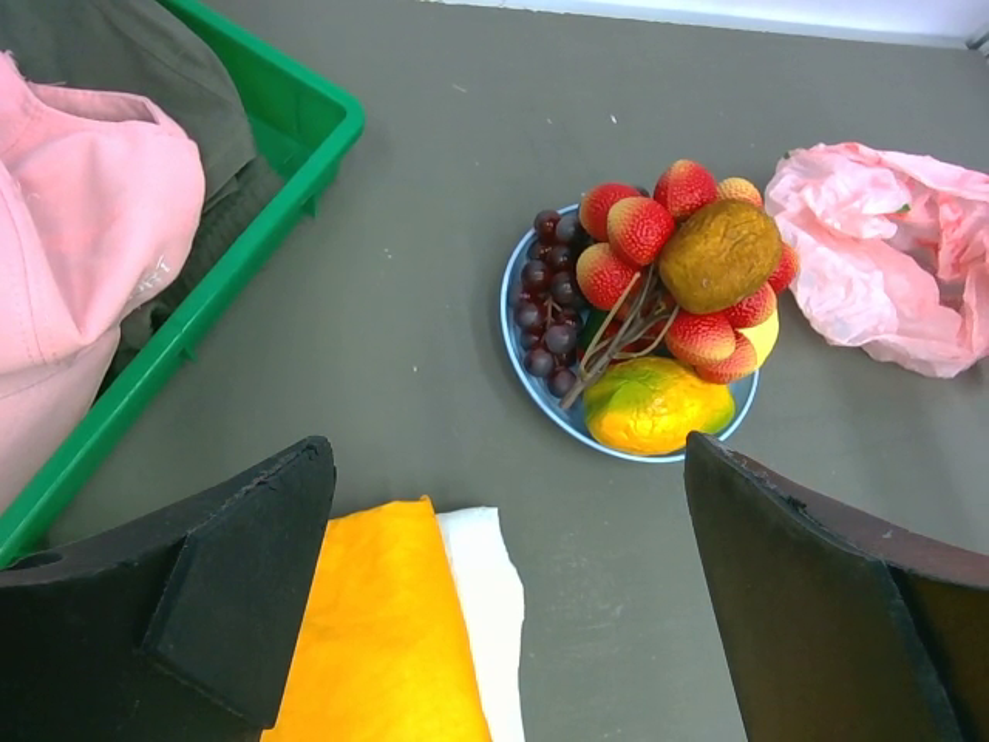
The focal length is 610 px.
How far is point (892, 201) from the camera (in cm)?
43.5
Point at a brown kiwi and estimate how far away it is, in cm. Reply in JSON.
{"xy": [719, 255], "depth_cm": 31.5}
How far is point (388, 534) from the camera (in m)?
0.32
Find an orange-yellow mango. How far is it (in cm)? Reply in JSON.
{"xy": [657, 405], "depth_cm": 36.1}
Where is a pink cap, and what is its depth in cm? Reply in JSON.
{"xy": [78, 248], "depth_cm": 27.5}
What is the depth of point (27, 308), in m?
0.24
